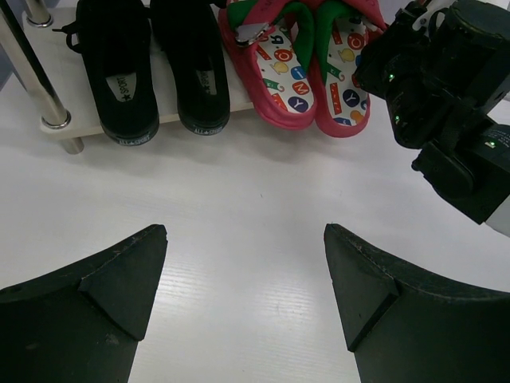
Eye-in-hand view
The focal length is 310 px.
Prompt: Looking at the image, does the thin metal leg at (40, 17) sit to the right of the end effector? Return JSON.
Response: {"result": false}

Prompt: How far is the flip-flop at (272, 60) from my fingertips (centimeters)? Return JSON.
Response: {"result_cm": 34.1}

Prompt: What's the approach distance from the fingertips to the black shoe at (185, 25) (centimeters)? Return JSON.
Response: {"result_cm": 33.9}

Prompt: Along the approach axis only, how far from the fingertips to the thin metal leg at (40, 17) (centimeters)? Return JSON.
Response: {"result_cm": 34.8}

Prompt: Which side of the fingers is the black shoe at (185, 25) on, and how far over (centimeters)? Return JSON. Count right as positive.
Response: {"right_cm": -8.6}

